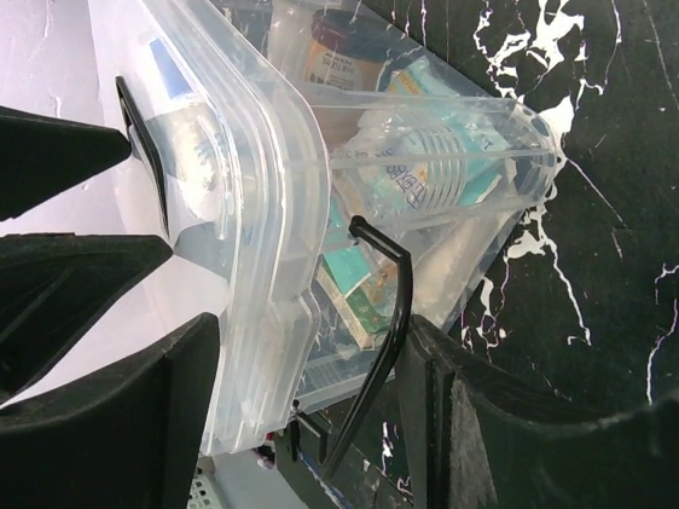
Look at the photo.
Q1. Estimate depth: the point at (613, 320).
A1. 179 mm

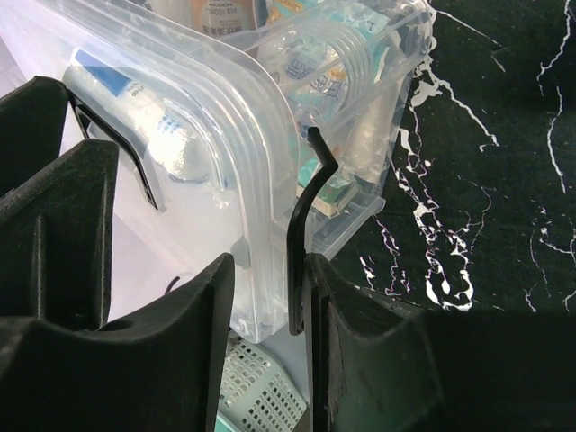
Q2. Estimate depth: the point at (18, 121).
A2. 176 mm

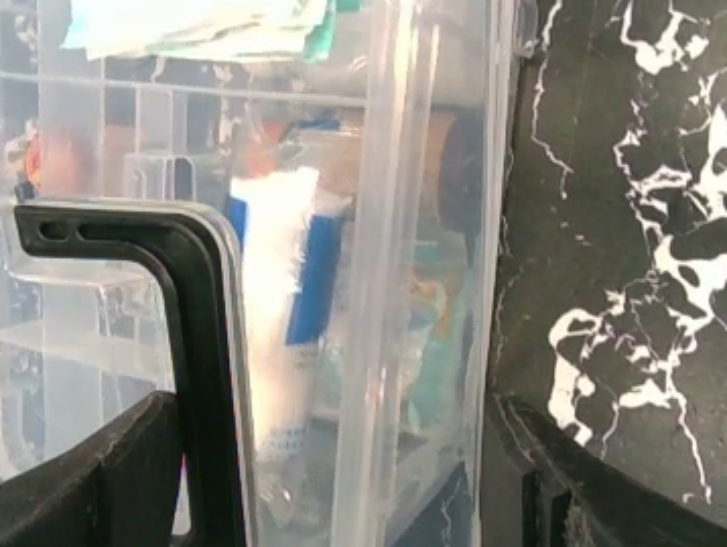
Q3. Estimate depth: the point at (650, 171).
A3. 297 mm

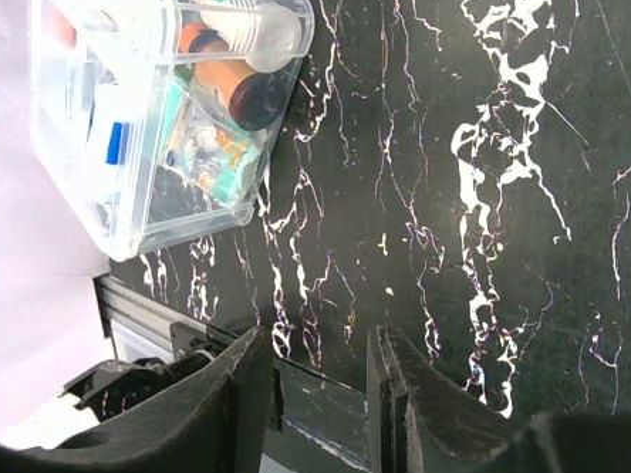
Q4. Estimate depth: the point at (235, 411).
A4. 92 mm

